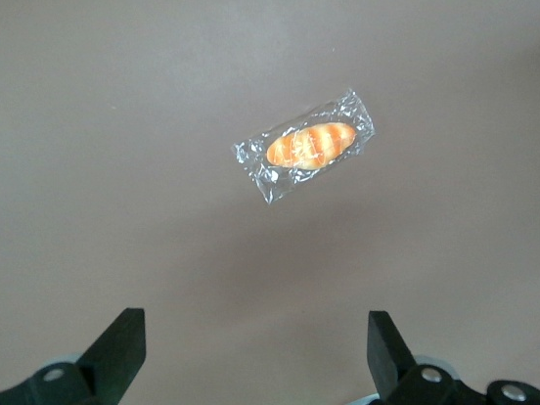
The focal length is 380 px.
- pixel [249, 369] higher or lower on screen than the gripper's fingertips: lower
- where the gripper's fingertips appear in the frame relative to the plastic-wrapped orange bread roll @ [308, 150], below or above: below
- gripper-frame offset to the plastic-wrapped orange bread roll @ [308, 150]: right 5.4 centimeters, then up 2.3 centimeters, then forward 40.9 centimeters
